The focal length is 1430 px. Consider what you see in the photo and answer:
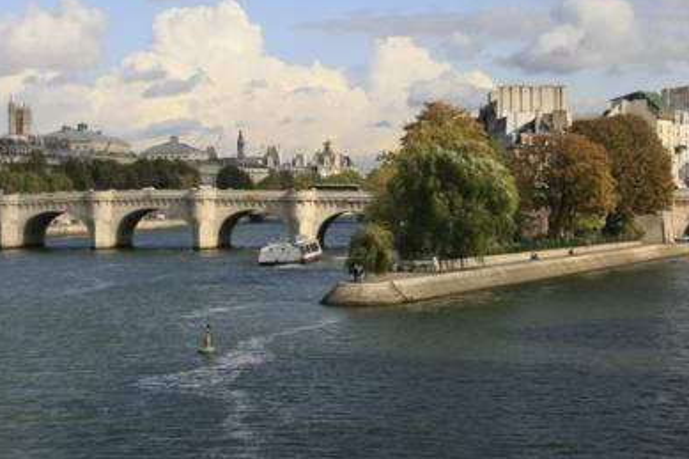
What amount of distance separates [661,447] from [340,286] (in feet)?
108

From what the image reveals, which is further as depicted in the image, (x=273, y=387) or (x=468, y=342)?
(x=468, y=342)

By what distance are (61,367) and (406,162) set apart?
31730mm

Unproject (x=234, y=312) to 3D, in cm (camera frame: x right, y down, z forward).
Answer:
(-474, 359, 6207)

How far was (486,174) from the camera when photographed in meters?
74.5

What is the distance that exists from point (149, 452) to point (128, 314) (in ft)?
98.9

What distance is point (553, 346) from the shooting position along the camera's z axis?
50097mm

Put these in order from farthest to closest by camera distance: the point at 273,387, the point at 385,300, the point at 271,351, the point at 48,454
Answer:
the point at 385,300 > the point at 271,351 > the point at 273,387 > the point at 48,454

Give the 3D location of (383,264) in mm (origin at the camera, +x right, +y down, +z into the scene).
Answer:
(1864, 1686, 68240)

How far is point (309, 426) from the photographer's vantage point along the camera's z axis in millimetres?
35403

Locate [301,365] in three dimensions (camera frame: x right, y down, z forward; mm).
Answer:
(-1340, 4311, 45498)

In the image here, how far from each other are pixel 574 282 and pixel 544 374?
36062 mm

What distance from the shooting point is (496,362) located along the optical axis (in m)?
46.1

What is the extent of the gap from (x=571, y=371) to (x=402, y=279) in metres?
22.8

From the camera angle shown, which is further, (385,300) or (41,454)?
(385,300)

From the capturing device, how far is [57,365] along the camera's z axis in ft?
152

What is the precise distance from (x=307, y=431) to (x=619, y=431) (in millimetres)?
7527

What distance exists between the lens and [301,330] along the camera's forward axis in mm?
55060

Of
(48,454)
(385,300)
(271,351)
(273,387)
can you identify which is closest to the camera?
(48,454)

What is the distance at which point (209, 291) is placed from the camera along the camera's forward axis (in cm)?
7359

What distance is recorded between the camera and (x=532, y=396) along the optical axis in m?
39.5

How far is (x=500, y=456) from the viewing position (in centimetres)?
3179

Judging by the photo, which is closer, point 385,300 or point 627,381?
point 627,381
